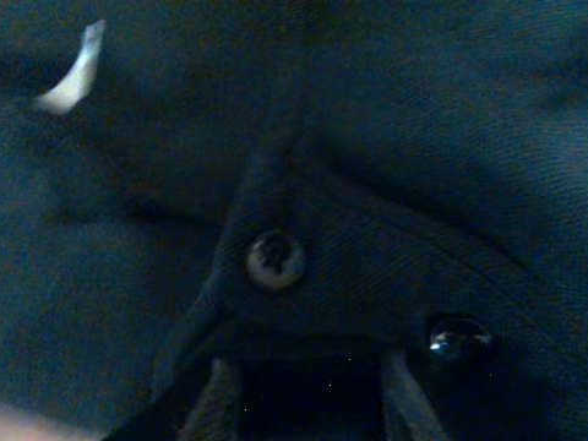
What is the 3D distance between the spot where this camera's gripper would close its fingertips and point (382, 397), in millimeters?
19

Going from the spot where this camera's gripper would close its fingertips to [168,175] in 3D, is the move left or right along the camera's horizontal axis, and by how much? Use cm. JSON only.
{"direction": "left", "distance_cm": 3.7}

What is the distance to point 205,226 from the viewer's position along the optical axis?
0.108 metres

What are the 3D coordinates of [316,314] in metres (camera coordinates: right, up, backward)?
(0.005, -0.021, -0.091)

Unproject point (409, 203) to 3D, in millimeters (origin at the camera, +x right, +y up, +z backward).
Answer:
(27, 4, -92)

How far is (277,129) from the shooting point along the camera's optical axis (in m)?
0.101

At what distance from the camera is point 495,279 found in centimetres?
8.4

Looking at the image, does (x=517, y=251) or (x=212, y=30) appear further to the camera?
(x=212, y=30)

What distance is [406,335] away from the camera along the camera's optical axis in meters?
0.086

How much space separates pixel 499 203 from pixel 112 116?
4.16 inches

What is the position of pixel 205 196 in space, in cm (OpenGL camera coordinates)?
(-2.4, 0.6, -10.7)

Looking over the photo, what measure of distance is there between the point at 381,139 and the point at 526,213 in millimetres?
35

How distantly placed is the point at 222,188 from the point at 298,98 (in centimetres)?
3.0

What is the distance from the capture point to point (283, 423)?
3.49 inches

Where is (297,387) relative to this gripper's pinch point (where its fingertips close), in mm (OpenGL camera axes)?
(-3, -3, 6)

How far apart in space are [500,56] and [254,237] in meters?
0.073

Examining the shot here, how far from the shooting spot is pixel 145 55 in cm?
11.4

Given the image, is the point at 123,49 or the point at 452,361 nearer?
the point at 452,361

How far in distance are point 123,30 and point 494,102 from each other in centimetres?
10.4

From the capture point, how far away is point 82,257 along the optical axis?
0.116m

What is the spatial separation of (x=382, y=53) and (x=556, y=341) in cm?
7.7

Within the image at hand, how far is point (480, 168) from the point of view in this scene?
0.086 meters

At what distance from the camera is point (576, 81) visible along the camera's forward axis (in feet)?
0.289
